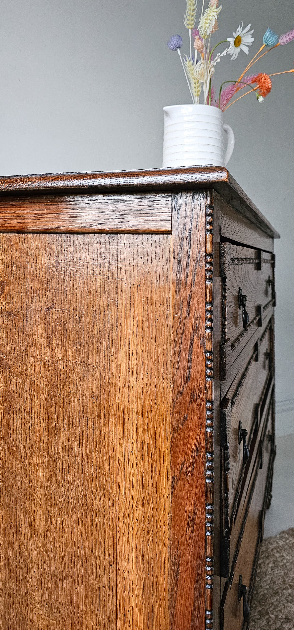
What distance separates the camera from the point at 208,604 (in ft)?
1.98

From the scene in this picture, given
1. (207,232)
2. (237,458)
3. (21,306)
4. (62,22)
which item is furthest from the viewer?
(62,22)

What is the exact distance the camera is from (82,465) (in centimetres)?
68

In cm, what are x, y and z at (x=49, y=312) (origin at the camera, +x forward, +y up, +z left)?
(69, 0, 14)

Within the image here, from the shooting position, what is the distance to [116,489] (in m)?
0.66

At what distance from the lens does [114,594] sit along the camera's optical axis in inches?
26.3

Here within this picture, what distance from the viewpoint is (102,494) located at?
2.19 feet

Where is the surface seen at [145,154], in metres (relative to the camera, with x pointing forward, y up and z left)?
(1.88, 0.62, 0.00)

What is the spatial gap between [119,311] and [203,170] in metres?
0.21

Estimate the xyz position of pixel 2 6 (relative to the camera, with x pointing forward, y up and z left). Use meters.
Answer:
(1.38, 0.88, 0.41)

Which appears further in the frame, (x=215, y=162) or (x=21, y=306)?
(x=215, y=162)

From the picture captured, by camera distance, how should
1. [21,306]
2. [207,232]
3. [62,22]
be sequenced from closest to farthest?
[207,232], [21,306], [62,22]

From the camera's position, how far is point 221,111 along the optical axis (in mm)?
886

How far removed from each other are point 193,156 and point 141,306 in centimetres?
35

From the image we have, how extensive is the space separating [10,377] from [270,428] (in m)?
1.57

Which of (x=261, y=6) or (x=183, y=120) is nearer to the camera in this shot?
(x=183, y=120)

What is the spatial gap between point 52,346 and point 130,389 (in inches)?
5.1

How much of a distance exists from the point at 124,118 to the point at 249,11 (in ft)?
3.98

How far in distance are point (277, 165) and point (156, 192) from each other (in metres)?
2.32

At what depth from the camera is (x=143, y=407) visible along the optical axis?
2.10ft

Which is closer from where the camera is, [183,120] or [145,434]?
[145,434]

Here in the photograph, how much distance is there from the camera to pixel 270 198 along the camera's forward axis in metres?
2.70

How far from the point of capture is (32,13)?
4.78 ft
